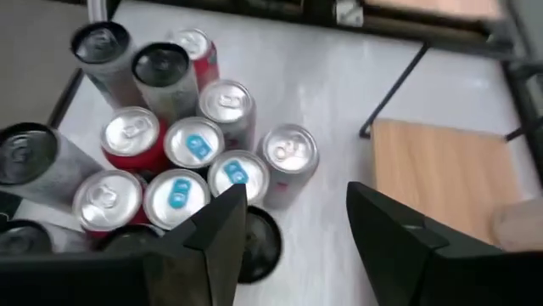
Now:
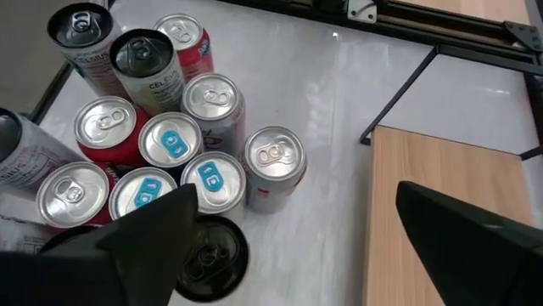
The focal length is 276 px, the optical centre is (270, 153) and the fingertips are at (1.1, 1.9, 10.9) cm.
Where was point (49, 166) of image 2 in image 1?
[81, 175]
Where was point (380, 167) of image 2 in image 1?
[381, 158]
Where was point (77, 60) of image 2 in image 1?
[99, 75]
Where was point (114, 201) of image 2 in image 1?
[150, 203]
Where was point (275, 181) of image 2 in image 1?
[293, 174]
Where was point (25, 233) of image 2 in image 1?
[70, 237]
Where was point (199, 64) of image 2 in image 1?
[209, 71]
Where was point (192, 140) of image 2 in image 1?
[214, 142]
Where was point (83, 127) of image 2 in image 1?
[109, 137]
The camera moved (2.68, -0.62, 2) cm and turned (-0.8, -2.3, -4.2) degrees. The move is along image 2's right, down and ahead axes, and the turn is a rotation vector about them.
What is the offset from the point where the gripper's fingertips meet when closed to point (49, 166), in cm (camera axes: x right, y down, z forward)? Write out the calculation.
In image 1: (81, 175)
Lens distortion: small
Corrected for the turn = (81, 175) rotated by (0.8, 2.3, 4.2) degrees = (96, 157)
Shift in x = 96 - 49 = 47 px
Pixels from centre = 96 - 270 = -174 px
Depth = (focal length * move right - pixels from centre * move ahead) / shift = (276 * 2.68 - (-174) * 2) / 47 = (739.68 - (-348)) / 47 = 1087.68 / 47 = 23.1 cm
Right of the camera: about -18.7 cm
Down from the camera: about 1.1 cm
From the fingertips = (right, down, depth) - fingertips = (-18.7, 1.1, 23.1) - (1.1, 1.9, 10.9) = (-19.8, -0.8, 12.2) cm
Between the fingers? no
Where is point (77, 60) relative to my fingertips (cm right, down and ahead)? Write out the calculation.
In image 1: (99, 75)
Lens distortion: small
Corrected for the turn = (99, 75) rotated by (0.8, 2.3, 4.2) degrees = (119, 61)
Shift in x = 119 - 77 = 42 px
Pixels from centre = 119 - 270 = -151 px
Depth = (focal length * move right - pixels from centre * move ahead) / shift = (276 * 2.68 - (-151) * 2) / 42 = (739.68 - (-302)) / 42 = 1041.68 / 42 = 24.8 cm
Right of the camera: about -17.5 cm
Down from the camera: about -8.4 cm
From the fingertips = (right, down, depth) - fingertips = (-17.5, -8.4, 24.8) - (1.1, 1.9, 10.9) = (-18.6, -10.3, 13.9) cm
Between the fingers? no
